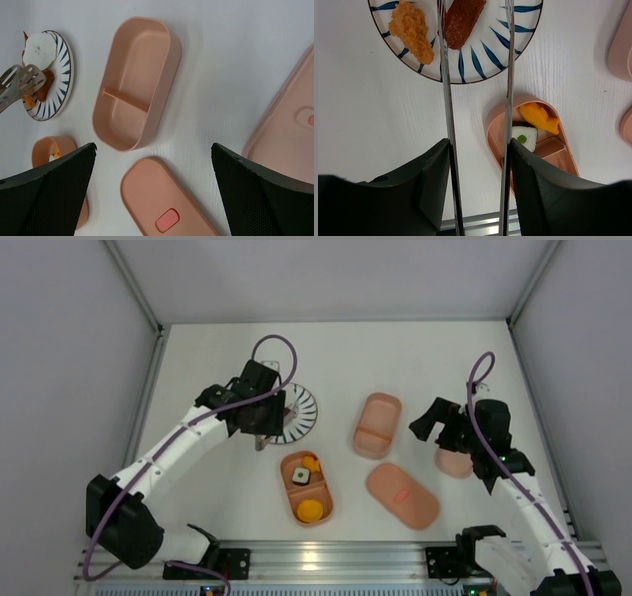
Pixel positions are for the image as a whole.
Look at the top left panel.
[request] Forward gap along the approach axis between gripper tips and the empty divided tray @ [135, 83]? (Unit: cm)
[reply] ~16.4 cm
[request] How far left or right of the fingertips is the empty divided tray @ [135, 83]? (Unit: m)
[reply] 0.031 m left
